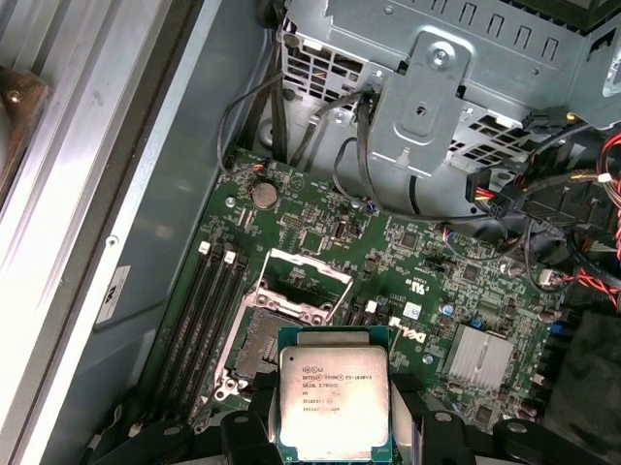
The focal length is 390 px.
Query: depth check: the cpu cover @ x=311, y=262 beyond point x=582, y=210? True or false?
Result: True.
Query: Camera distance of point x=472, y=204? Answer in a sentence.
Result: I'd say 13.1 inches.
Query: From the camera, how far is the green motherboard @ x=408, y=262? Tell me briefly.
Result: Roughly 12.4 inches from the viewpoint.
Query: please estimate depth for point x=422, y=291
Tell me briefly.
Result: Around 12.4 inches.
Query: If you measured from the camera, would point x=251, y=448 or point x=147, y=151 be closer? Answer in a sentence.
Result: The closer one is point x=251, y=448.
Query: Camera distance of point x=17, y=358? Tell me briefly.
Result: Around 12.4 inches.
